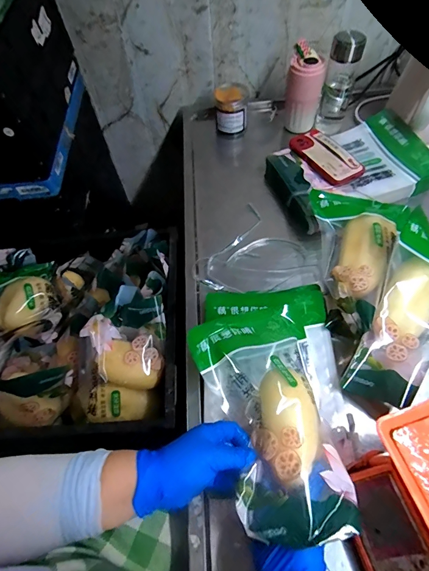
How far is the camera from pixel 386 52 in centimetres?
87.3

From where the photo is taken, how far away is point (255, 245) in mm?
668

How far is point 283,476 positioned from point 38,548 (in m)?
0.244

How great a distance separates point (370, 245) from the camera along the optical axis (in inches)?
22.29

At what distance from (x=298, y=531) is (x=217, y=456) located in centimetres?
10.4

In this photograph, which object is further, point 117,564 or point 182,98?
point 182,98

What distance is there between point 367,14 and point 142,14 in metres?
0.528

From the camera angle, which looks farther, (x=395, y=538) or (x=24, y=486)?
(x=395, y=538)

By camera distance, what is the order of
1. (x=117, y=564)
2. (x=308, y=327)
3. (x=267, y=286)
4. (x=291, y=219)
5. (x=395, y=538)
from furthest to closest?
(x=291, y=219)
(x=267, y=286)
(x=308, y=327)
(x=117, y=564)
(x=395, y=538)

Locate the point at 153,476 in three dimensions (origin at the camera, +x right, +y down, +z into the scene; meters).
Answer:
(-0.062, 0.192, 0.341)

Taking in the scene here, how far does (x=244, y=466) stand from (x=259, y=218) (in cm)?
47.5

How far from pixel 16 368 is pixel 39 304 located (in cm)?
13.3

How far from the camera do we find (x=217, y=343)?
1.564ft

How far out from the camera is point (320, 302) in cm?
58.5

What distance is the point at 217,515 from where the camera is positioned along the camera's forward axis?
1.441ft

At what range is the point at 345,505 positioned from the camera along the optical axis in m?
0.352

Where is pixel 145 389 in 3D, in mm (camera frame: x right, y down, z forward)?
(-117, 178, 580)

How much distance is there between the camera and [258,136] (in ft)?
2.851

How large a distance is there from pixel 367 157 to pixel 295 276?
0.344 meters

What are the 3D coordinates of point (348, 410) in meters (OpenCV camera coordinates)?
(0.197, 0.184, 0.498)

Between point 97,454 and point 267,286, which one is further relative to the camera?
point 267,286

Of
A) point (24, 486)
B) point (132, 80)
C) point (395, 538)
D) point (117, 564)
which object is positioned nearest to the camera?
point (24, 486)

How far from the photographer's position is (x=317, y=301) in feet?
1.919
